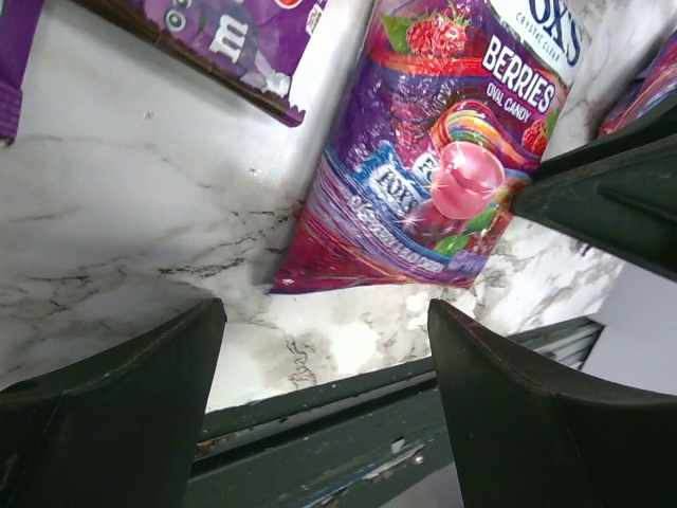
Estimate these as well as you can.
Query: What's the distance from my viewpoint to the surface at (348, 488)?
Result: 0.294 m.
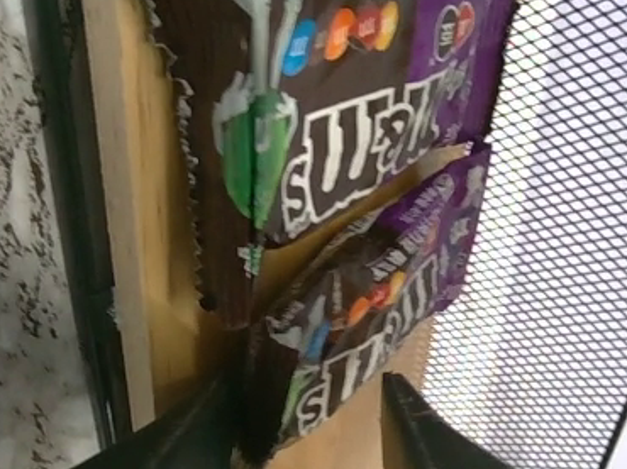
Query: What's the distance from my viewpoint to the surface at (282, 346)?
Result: 0.137 m.
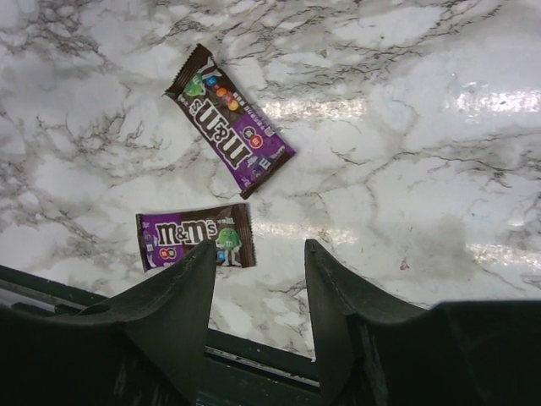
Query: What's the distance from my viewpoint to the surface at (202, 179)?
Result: 0.332 m.
